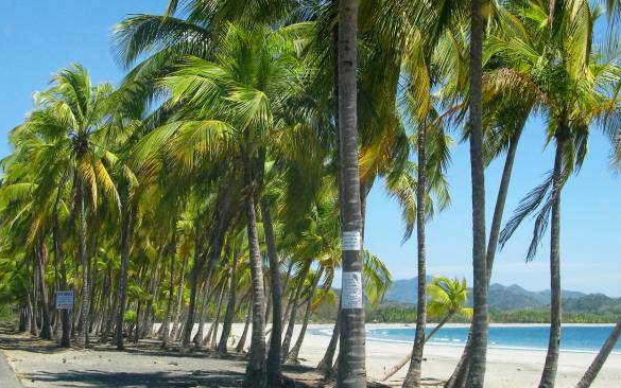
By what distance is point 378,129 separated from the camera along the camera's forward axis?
42.3 ft

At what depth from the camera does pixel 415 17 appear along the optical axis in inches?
437

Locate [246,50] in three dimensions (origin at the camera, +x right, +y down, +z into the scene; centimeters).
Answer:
(-110, -249, 1298)

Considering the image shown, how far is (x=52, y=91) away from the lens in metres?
27.8

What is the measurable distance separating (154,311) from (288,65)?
4064cm

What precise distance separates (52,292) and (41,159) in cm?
1906

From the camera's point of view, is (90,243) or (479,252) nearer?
(479,252)

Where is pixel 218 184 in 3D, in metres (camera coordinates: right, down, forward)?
(-2.33, -0.23, 18.88)

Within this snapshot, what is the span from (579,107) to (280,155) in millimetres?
5849

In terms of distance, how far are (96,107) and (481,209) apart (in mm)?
20126

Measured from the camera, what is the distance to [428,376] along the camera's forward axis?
30.8 metres

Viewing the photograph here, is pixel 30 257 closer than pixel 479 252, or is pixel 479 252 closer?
pixel 479 252

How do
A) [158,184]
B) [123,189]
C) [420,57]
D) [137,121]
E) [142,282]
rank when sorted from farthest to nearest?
[142,282] → [123,189] → [137,121] → [158,184] → [420,57]

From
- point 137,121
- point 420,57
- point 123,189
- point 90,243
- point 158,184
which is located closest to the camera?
point 420,57

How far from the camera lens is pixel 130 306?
57468 mm

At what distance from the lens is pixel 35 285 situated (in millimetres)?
41127

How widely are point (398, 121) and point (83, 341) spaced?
75.4 ft

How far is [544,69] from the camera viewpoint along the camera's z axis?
12.7 metres

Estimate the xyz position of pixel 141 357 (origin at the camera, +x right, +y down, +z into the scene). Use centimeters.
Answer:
(-600, 584, 2651)

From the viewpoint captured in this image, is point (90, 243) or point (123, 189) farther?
point (90, 243)

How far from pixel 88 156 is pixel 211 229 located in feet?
17.1

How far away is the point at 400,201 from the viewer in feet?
75.1

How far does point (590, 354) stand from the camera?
52.5 metres
